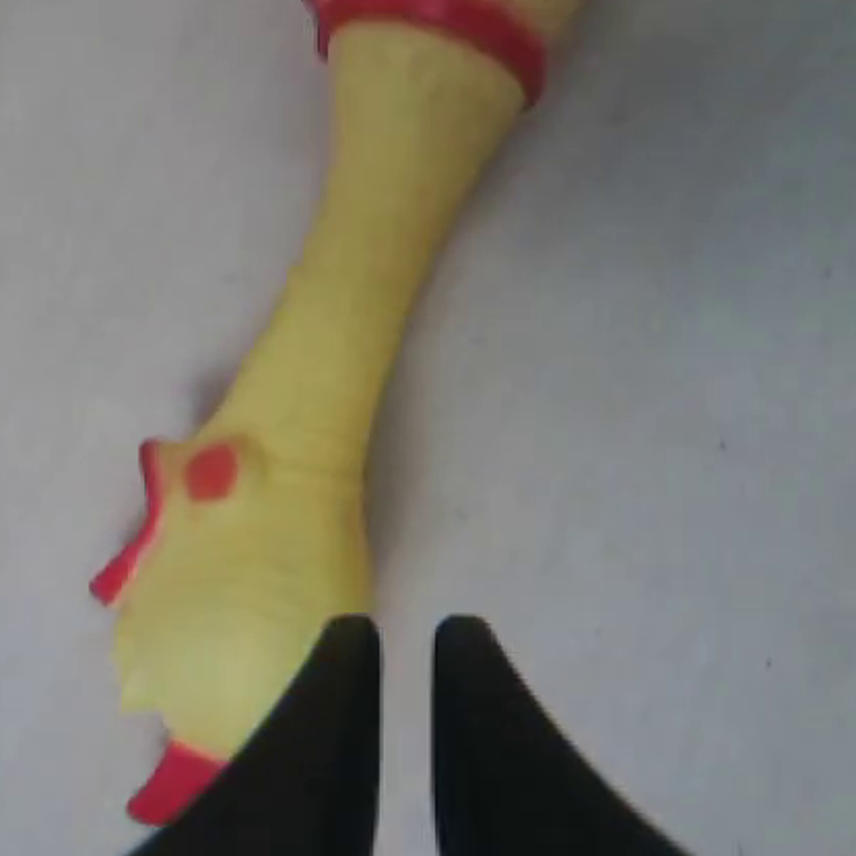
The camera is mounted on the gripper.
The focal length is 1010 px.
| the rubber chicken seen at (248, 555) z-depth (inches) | 7.3 |
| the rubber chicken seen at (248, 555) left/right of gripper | left |
